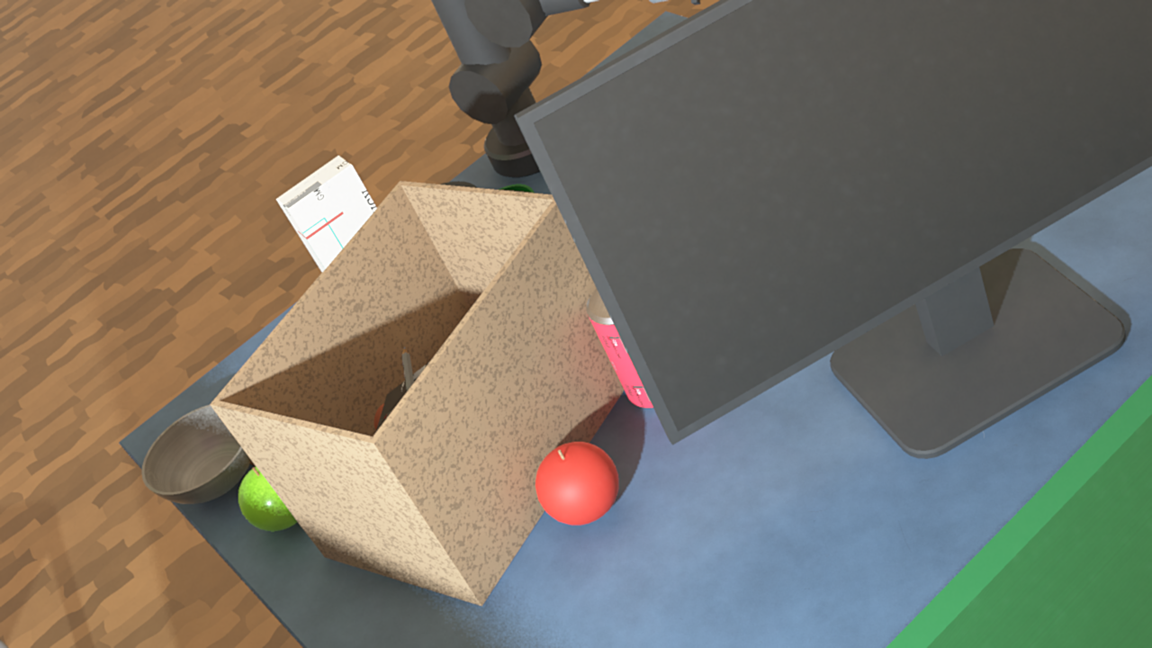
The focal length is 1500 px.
> Determine the additional camera distance of the bowl at pixel (194, 459) over the monitor at pixel (852, 200). Measure in feet. Digits only.
1.4
> How far off is the bowl at pixel (194, 459) from the monitor at pixel (852, 200) in feet? Digits only.
2.6
> Can you tell how far the surface at (70, 359) is from the camera in feet? Digits only.
11.6
